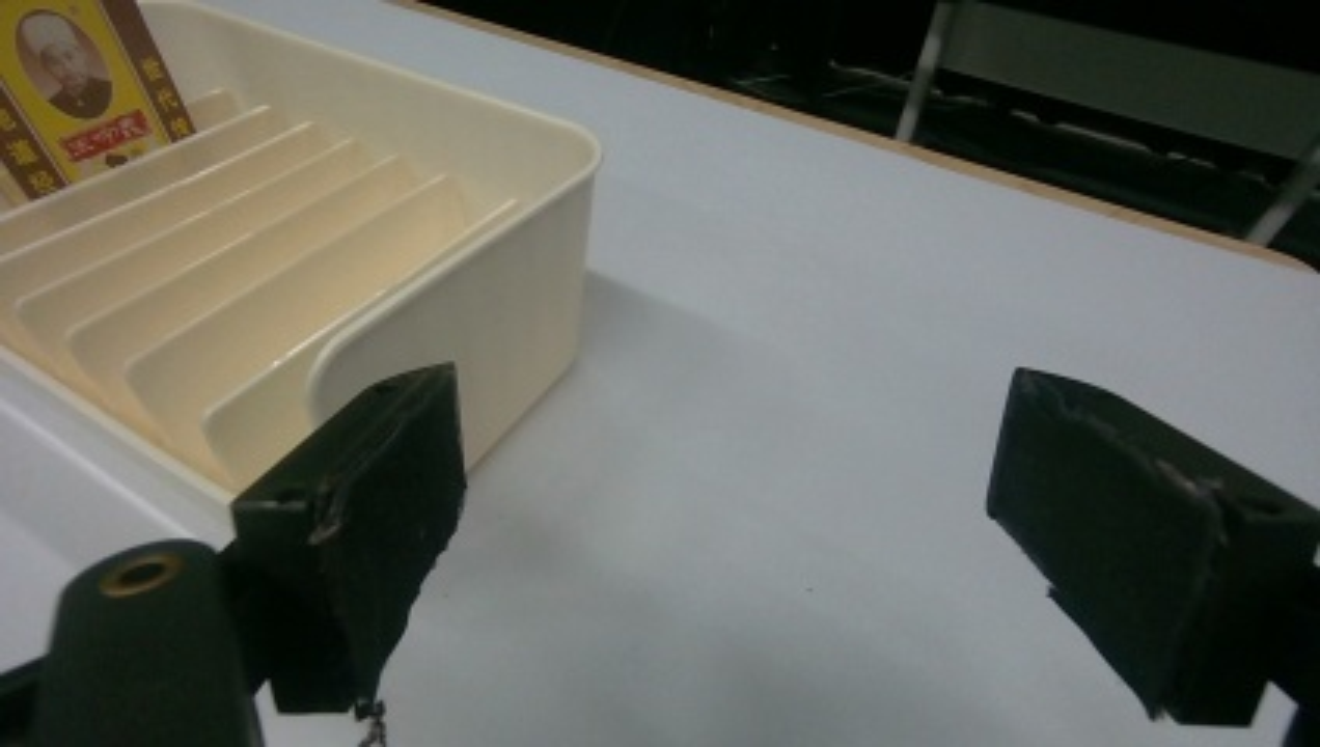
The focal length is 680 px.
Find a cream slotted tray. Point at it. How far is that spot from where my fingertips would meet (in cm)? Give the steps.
Where the fingertips would meet: at (712, 412), depth ≈ 11.2 cm
Cream slotted tray: at (331, 247), depth ≈ 21.7 cm
Forward = object depth - fingertip depth = 21.7 - 11.2 = 10.5 cm
Right of the fingertips ≈ -11.4 cm
Down from the fingertips ≈ -4.7 cm
Total distance = sqrt(forward^2 + right^2 + down^2) = sqrt(10.5^2 + (-11.4)^2 + (-4.7)^2) = 16.2 cm
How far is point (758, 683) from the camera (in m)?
0.190
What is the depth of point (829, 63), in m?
1.710
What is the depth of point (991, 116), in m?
1.894
